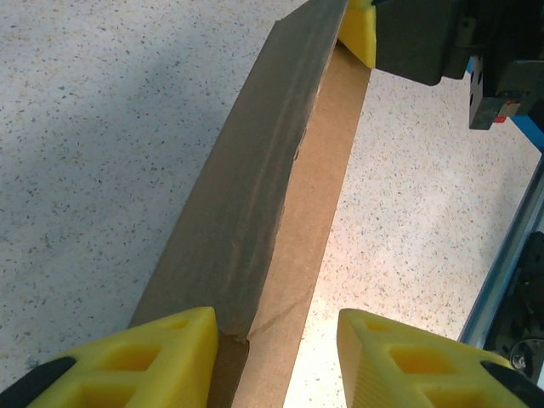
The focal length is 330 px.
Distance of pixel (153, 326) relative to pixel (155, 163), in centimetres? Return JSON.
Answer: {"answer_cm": 24.1}
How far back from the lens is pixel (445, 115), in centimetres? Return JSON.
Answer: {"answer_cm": 46.9}
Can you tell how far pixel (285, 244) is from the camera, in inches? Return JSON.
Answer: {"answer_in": 5.1}
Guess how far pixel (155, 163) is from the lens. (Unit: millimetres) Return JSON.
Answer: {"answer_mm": 297}
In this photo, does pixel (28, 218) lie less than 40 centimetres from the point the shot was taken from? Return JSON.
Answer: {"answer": true}
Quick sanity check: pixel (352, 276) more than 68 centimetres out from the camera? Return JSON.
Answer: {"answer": false}
